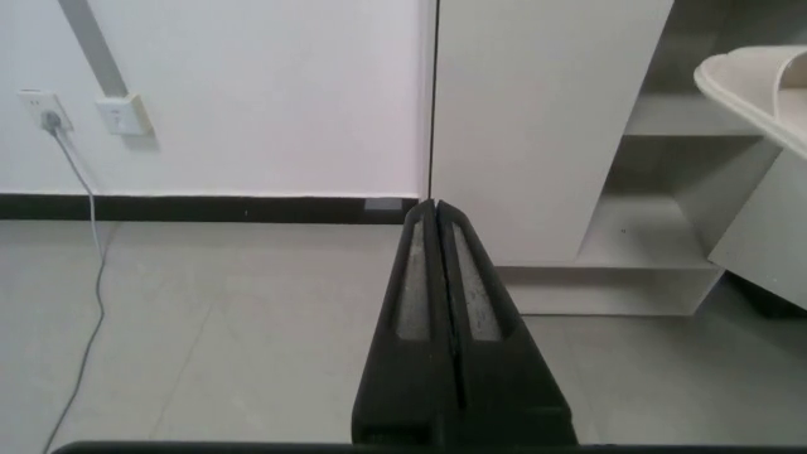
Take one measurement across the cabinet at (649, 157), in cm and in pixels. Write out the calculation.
Actual size ~ 47.5 cm
Edge pixels: (433, 157), (777, 157)
Apparent size = 777 - 433 = 344 px
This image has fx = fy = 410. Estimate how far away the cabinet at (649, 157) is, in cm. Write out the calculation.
Depth = focal length * actual size / apparent size = 410 * 47.5 / 344 = 56.6 cm
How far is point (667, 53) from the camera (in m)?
0.721
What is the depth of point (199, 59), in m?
0.746
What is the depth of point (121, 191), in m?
0.917
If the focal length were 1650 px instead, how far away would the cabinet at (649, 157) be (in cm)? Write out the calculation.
Depth = focal length * actual size / apparent size = 1650 * 47.5 / 344 = 227.8 cm
